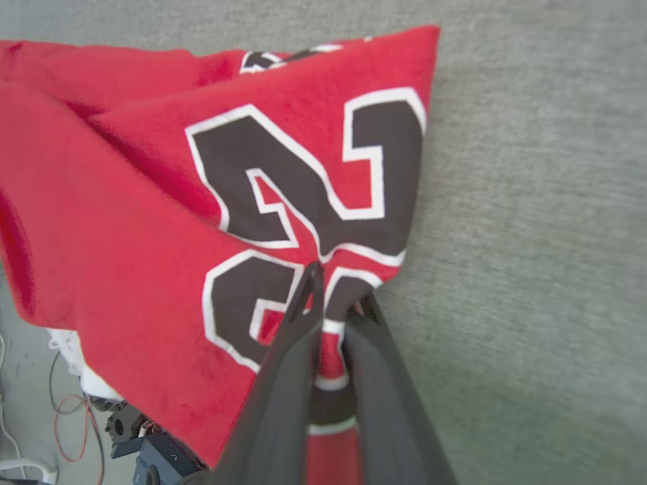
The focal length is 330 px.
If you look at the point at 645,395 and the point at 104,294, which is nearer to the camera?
the point at 645,395

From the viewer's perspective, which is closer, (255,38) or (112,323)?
(255,38)

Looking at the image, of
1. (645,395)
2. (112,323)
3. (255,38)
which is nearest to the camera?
(645,395)

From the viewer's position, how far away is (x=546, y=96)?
80mm

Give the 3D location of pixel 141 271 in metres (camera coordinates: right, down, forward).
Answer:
(-0.073, 0.012, 0.131)

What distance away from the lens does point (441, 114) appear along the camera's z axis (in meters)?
0.092

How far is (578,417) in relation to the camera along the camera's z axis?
81mm

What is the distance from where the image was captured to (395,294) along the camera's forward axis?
4.01 inches

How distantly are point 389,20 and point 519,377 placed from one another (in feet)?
0.353

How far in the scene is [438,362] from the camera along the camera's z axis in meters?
0.097

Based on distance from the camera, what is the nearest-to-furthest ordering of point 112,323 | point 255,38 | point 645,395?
point 645,395
point 255,38
point 112,323

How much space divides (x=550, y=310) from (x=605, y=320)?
11 mm

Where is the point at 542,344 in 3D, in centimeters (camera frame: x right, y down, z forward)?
(5.6, 2.6, 8.4)

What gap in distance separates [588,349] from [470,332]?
0.088ft

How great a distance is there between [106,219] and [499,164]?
0.479 ft

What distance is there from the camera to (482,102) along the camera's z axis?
87mm

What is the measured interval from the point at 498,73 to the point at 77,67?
16.7 centimetres

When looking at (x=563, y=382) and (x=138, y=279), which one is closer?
(x=563, y=382)

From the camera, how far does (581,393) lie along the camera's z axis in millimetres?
81

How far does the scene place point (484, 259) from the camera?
0.089 meters

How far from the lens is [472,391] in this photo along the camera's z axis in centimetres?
9.3

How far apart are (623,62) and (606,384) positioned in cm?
7.6

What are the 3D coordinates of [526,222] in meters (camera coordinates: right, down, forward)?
(0.052, -0.005, 0.084)
